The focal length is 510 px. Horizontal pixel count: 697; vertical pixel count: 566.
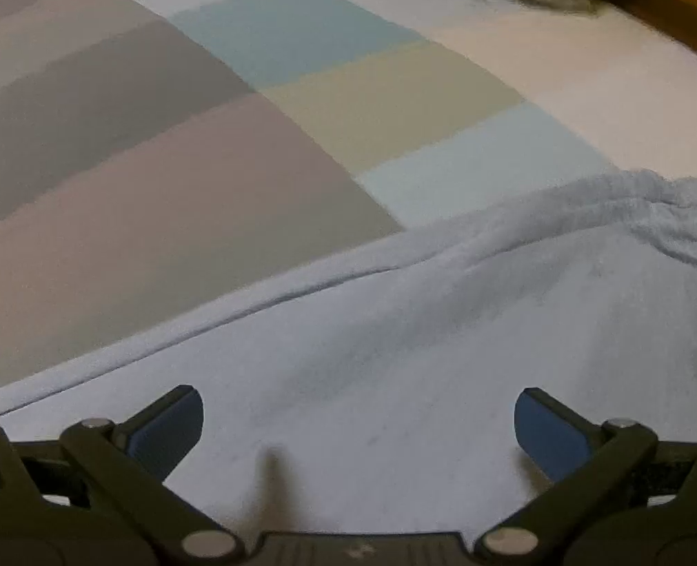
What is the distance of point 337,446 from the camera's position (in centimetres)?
19.6

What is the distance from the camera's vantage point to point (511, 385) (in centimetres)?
21.0

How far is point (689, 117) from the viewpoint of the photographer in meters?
0.35

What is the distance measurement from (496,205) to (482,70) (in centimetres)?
16.4

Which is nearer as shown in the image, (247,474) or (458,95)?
(247,474)

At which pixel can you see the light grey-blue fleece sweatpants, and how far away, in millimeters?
(434, 357), 220 millimeters

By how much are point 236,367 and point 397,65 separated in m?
0.28

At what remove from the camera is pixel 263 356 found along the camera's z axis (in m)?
0.22

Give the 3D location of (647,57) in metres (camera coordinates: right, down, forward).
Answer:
(0.303, -0.227, 0.422)

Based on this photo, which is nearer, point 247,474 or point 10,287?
point 247,474

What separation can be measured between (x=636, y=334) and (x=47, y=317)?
0.974 ft

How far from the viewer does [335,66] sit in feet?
1.25

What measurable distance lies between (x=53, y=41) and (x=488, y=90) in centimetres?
47.1

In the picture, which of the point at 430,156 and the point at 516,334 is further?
the point at 430,156

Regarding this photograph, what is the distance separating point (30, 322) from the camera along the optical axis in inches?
9.17

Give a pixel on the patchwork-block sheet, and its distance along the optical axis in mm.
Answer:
(158, 136), 328 mm

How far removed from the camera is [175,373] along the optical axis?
217mm

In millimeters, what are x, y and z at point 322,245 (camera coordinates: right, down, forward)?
(-13, -19, 263)

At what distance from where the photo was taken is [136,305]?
24.0 centimetres
